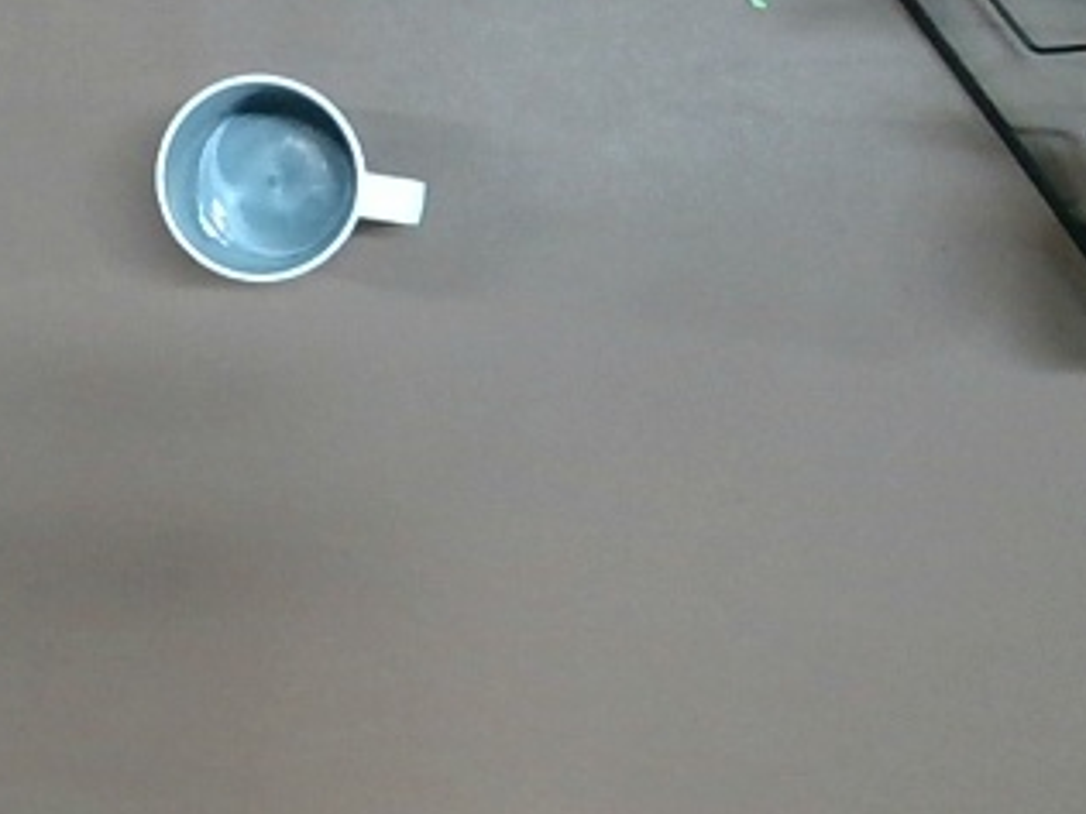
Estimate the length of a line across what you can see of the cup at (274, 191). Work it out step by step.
Actual span ~ 9.6 cm
Edge pixels: (184, 111), (338, 248)
Span in the image = sqrt((338 - 184)**2 + (248 - 111)**2) = 206 px
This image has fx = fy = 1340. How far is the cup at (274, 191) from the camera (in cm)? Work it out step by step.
Distance = focal length * actual span / span in the image = 1340 * 9.6 / 206 = 62.4 cm
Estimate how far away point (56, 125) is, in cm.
62.0
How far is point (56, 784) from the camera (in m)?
0.675
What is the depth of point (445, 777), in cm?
66.9
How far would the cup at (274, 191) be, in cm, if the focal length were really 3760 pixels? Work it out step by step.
Distance = focal length * actual span / span in the image = 3760 * 9.6 / 206 = 175.2 cm
